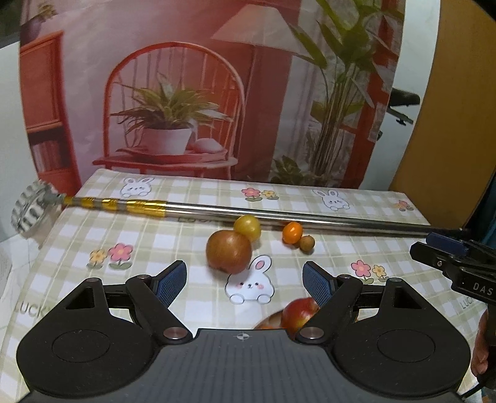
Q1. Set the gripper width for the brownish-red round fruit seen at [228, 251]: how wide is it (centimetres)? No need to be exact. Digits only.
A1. 6

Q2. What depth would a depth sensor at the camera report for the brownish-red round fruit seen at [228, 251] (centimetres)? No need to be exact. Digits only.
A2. 30

